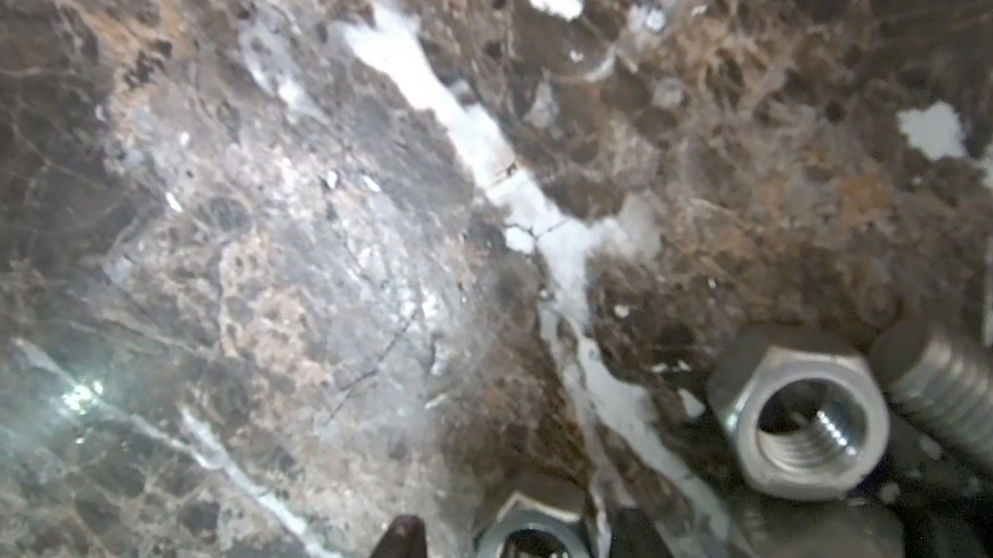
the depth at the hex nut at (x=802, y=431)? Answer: Roughly 3.7 in.
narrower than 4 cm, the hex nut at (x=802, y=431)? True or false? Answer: True.
